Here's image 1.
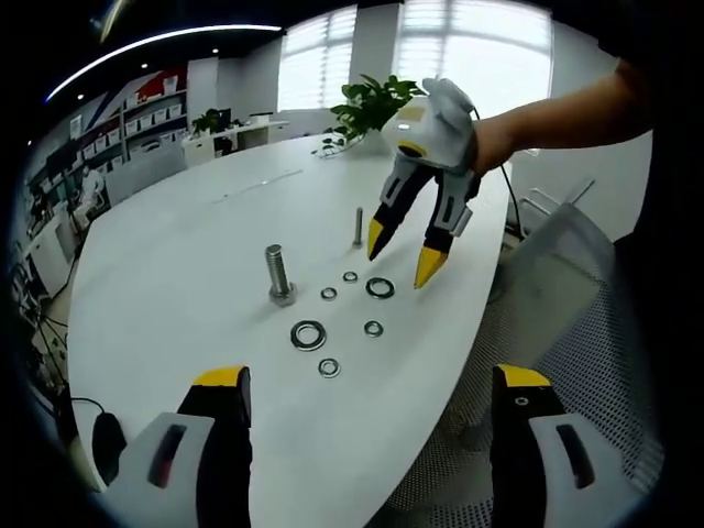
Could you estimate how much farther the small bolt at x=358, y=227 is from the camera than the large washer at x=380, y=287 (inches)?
1.8 inches.
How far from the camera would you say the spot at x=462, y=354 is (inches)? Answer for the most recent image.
8.5 inches.
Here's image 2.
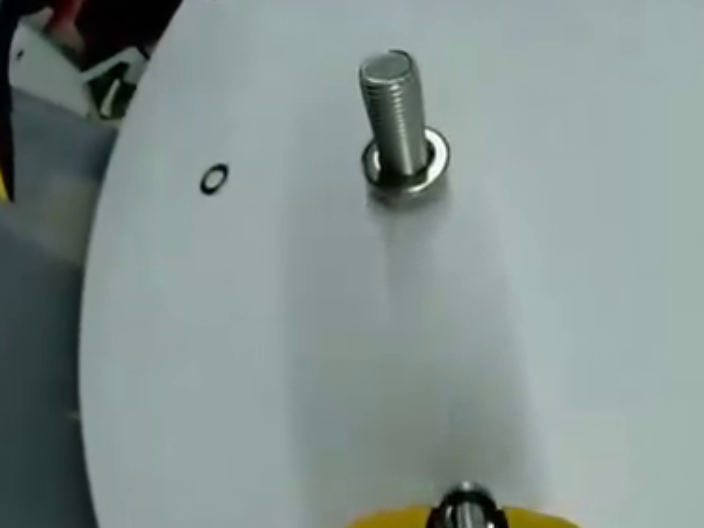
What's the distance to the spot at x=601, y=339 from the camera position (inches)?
5.0 inches.
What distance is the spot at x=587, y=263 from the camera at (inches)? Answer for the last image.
5.5 inches.
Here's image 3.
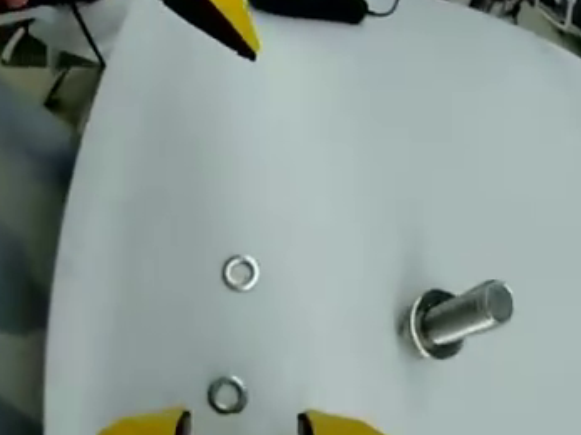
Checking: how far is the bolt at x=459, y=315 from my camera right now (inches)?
5.3 inches.
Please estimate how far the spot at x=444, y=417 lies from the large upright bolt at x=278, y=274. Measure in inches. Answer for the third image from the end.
8.3 inches.
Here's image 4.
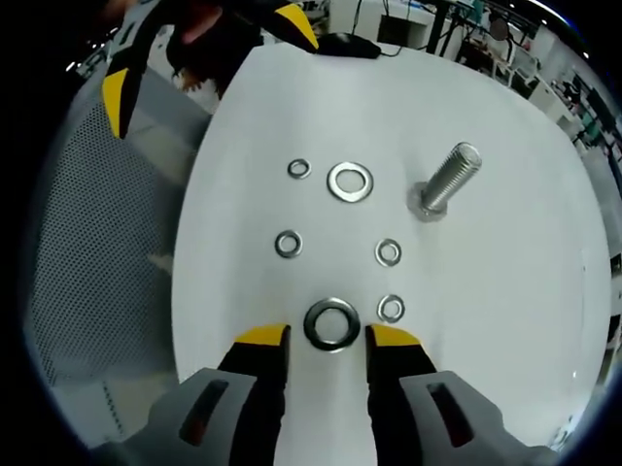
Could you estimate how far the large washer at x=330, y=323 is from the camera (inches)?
4.9 inches.
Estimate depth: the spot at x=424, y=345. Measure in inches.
4.6 inches.
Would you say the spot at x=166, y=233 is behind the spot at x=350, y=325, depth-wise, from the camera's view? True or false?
True.
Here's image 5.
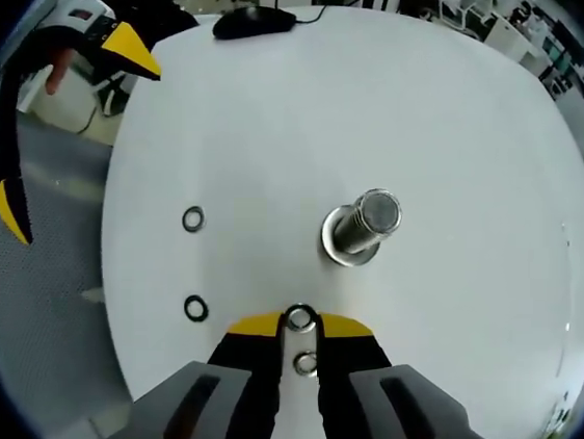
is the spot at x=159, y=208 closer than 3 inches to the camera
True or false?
False.
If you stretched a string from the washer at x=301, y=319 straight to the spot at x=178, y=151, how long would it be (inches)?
6.4 inches.
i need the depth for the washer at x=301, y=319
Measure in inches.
5.0 inches.
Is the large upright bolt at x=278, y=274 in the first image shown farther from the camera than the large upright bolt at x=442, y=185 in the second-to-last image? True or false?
True.
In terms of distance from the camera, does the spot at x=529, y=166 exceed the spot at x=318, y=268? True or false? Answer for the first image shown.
True.
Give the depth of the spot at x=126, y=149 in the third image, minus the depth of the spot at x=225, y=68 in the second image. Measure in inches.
-1.7 inches.
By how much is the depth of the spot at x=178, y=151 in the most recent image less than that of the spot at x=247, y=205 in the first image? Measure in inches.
11.1 inches.
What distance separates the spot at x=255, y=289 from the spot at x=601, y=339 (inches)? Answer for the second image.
5.7 inches.
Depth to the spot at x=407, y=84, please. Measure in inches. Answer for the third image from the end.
10.5 inches.
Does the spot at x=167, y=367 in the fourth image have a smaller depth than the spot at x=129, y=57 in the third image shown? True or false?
True.
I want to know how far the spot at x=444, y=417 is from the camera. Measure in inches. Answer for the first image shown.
6.4 inches.
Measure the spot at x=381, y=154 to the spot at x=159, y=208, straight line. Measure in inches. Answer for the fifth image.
7.0 inches.
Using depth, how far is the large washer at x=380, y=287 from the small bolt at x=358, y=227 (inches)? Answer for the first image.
3.9 inches.
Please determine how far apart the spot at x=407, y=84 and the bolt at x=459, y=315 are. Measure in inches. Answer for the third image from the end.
7.8 inches.
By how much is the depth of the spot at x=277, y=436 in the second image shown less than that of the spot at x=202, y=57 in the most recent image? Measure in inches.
2.3 inches.
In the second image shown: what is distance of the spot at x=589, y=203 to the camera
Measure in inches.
5.9 inches.
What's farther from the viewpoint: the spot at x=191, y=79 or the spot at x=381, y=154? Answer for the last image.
The spot at x=191, y=79.
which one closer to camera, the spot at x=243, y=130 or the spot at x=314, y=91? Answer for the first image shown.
The spot at x=243, y=130.
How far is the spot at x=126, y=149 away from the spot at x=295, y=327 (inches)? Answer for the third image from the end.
6.0 inches.
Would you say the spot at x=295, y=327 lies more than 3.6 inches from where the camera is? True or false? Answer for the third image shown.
True.
